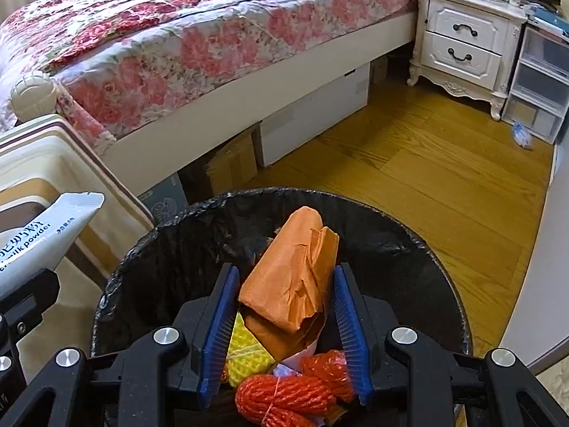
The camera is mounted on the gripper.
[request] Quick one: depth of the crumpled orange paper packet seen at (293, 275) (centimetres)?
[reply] Maybe 10.9 centimetres.
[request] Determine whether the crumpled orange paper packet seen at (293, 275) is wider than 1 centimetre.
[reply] yes
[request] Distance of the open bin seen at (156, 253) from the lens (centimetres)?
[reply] Around 26.1 centimetres.
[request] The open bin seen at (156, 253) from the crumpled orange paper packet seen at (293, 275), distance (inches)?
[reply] I get 7.5 inches.
